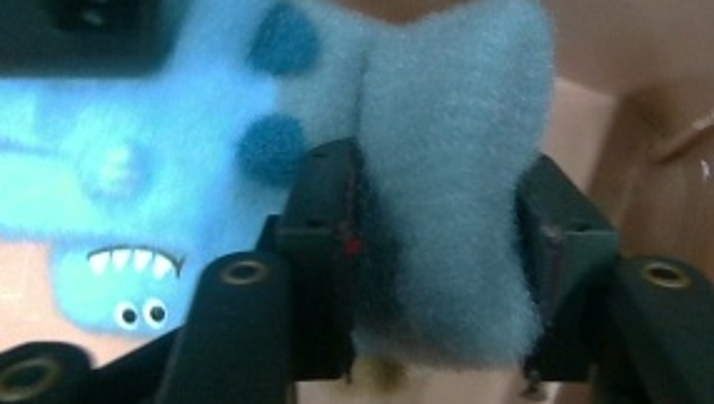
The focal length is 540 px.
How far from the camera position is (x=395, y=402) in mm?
152

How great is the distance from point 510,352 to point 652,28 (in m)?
0.077

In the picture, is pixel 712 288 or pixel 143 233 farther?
pixel 143 233

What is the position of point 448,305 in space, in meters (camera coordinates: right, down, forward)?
(0.014, 0.015, 0.081)

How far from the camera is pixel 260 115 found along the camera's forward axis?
0.307ft

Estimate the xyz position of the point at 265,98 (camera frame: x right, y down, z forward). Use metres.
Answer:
(-0.016, -0.018, 0.093)

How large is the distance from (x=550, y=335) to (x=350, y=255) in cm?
3.0

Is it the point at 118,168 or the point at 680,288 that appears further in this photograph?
the point at 118,168

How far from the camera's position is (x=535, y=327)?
78 mm

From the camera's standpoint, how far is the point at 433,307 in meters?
0.082

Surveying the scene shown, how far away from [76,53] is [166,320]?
0.173 feet

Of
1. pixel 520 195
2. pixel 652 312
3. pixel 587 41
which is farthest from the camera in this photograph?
pixel 587 41

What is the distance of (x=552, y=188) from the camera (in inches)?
3.32

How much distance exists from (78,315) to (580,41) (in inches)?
4.95

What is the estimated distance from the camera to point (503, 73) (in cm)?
8.6

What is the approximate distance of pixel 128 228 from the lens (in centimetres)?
9.5

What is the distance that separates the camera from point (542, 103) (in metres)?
0.092
